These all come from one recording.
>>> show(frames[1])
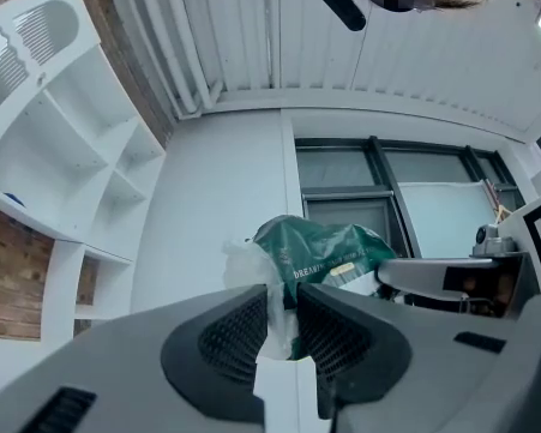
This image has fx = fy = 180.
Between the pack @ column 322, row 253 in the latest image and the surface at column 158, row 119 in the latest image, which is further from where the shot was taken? the surface at column 158, row 119 in the latest image
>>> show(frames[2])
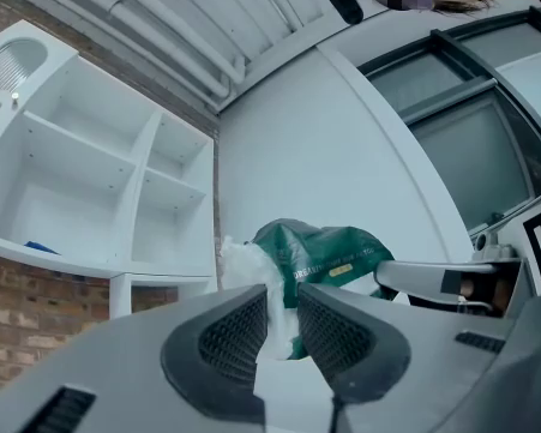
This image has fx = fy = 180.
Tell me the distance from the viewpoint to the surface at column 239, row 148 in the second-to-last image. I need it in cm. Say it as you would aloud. one hundred thirty-seven centimetres
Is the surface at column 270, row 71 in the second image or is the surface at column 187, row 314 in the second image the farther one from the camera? the surface at column 270, row 71 in the second image
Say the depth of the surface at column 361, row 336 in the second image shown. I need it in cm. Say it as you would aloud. six centimetres
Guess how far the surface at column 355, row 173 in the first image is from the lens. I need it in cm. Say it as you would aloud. one hundred seventy centimetres
